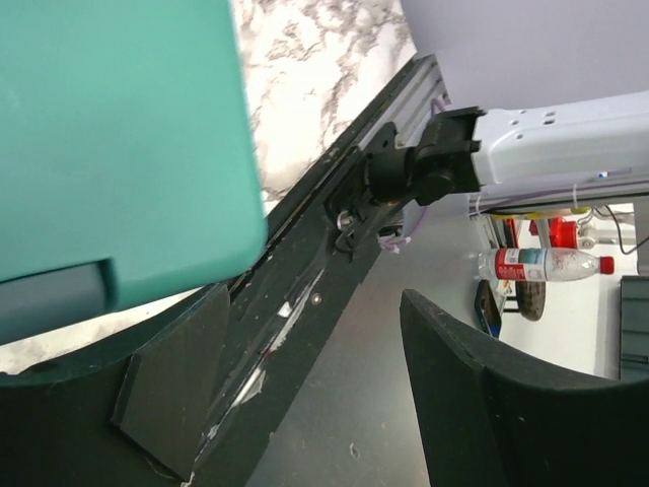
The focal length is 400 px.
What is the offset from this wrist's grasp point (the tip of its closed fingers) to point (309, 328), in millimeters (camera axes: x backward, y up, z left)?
(-267, -65, 12)

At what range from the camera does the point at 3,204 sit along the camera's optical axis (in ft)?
0.330

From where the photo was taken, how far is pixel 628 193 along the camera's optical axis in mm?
627

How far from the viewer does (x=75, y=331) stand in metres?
0.248

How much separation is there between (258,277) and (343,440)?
0.226m

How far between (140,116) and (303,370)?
0.327 metres

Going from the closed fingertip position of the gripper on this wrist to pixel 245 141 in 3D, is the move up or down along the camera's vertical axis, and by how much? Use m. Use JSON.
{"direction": "up", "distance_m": 0.063}

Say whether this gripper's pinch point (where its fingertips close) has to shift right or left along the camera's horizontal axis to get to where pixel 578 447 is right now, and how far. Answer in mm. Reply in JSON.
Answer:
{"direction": "right", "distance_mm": 37}

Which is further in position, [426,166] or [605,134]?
[426,166]

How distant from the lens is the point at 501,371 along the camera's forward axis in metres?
0.071

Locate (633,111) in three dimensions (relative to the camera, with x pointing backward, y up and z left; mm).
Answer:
(-324, 113, -253)

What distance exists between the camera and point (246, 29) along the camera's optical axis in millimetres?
367

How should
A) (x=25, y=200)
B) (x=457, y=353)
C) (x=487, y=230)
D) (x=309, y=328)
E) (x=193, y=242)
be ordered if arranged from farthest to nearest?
1. (x=487, y=230)
2. (x=309, y=328)
3. (x=193, y=242)
4. (x=25, y=200)
5. (x=457, y=353)

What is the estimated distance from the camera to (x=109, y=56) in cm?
12.2

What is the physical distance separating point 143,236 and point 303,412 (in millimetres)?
326

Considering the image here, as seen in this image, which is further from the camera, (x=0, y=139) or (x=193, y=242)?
(x=193, y=242)

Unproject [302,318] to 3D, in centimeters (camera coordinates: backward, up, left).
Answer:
(-40.9, -7.2, 2.5)

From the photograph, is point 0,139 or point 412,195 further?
point 412,195

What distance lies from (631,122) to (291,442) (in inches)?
16.29

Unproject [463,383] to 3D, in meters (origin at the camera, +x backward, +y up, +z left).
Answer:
(-0.077, -0.026, -0.027)

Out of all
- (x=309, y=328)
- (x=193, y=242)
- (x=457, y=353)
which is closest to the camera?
(x=457, y=353)

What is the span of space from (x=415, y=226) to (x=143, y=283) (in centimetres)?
51.7

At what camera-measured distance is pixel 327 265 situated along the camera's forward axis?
1.448ft

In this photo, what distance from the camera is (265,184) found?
0.377 metres

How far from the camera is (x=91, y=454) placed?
0.066m

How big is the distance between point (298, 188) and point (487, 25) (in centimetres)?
44.0

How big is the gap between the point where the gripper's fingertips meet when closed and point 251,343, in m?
0.228
